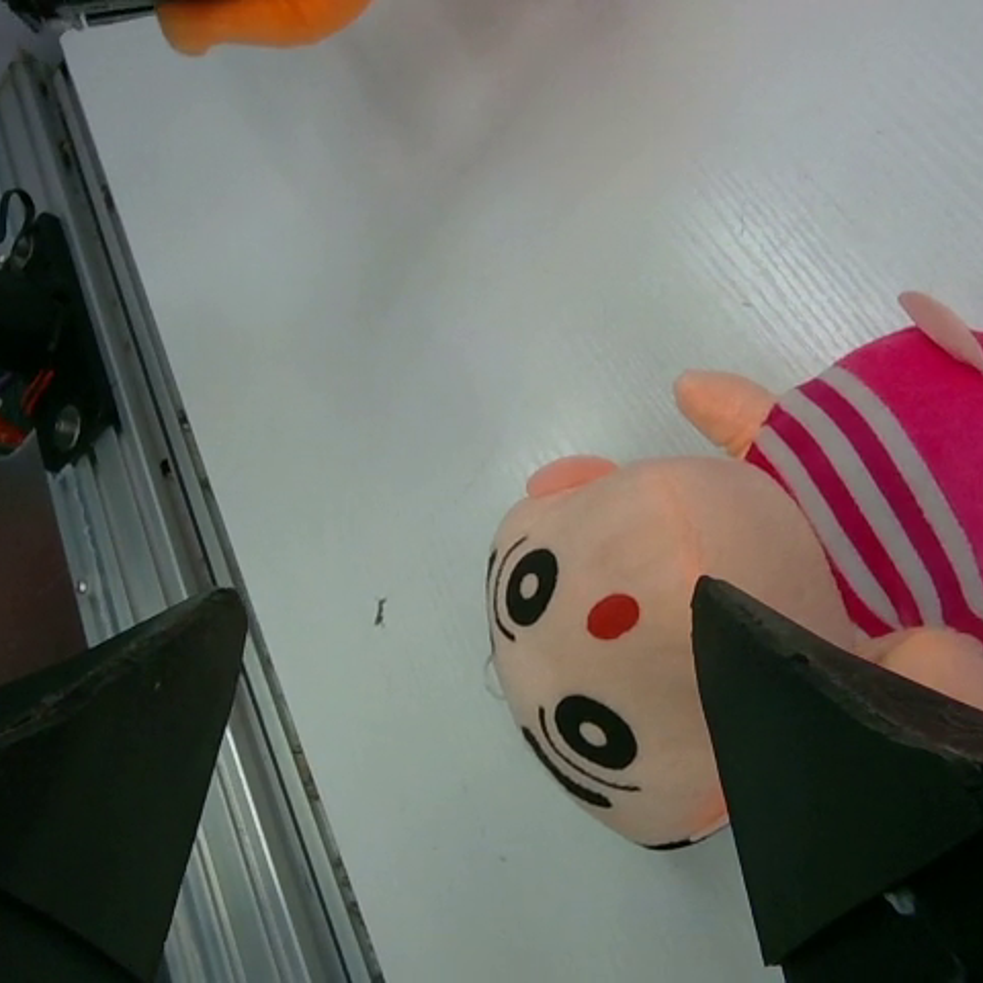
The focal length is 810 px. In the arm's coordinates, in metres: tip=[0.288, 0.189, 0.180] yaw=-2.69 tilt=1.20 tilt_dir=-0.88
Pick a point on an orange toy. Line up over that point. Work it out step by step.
Orange toy: at (240, 29)
Where the gripper would land: (605, 628)
Gap right in the picture ≈ -0.118 m
Gap up in the picture ≈ 0.216 m
Picture right, in the arm's axes = (cos(yaw), sin(yaw)) = (cos(-2.69), sin(-2.69)) = (-0.900, -0.436)
Picture up, in the arm's axes = (-sin(yaw), cos(yaw)) = (0.436, -0.900)
Move = gap right × picture right + gap up × picture up = -0.118 × (-0.900, -0.436) + 0.216 × (0.436, -0.900) = (0.200, -0.143) m
Goal = tip + move = (0.288, 0.189) + (0.200, -0.143) = (0.488, 0.046) m
Length of the move = √(0.200² + (-0.143)²) = 0.246 m
Lined up already (within 0.02 m)? 0.246 ≥ 0.02, so no
